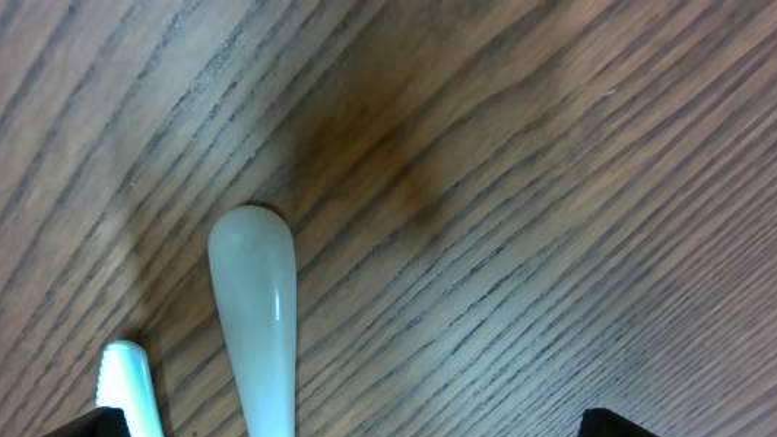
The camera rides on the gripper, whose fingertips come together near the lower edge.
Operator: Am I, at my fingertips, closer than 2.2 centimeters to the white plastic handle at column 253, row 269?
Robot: No
